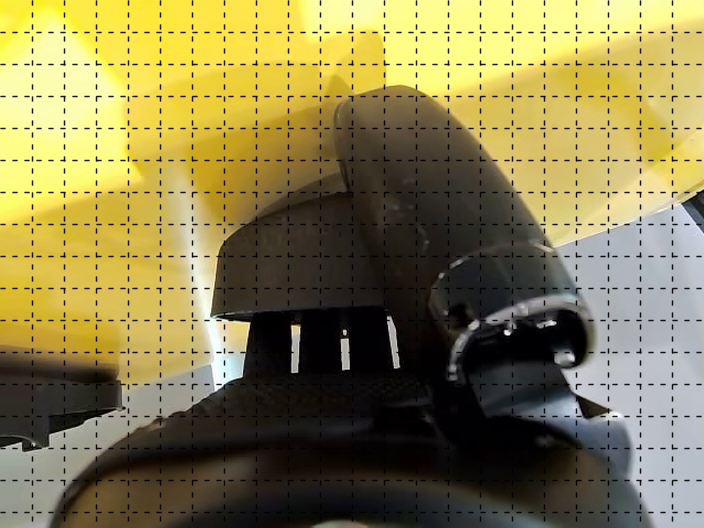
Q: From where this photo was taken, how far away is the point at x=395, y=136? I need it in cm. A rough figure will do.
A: about 6 centimeters
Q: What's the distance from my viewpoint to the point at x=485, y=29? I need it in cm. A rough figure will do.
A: about 10 centimeters
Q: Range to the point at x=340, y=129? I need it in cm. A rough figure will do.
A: about 8 centimeters
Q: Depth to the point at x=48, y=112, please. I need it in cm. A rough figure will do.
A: about 8 centimeters
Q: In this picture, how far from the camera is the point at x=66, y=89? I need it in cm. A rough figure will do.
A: about 7 centimeters
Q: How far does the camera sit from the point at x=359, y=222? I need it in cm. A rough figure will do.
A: about 7 centimeters
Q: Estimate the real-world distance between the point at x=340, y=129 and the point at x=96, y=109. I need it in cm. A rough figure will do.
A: about 6 centimeters
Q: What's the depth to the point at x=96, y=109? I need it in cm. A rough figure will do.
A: about 8 centimeters
